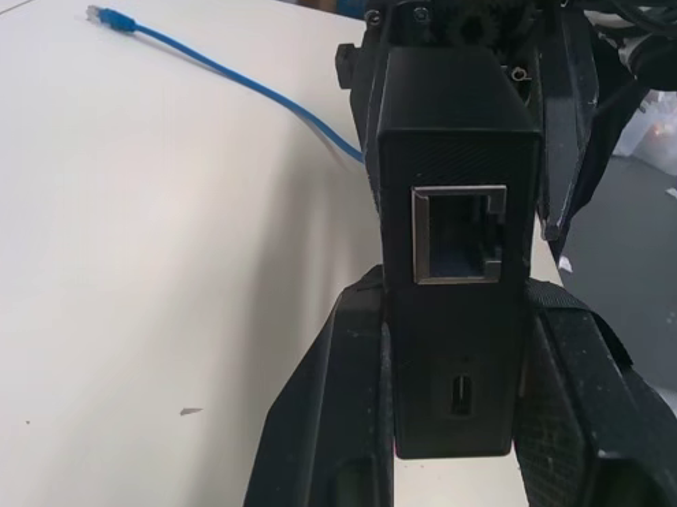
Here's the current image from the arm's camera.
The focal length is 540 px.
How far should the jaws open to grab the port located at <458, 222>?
13 millimetres
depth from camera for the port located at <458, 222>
75 millimetres
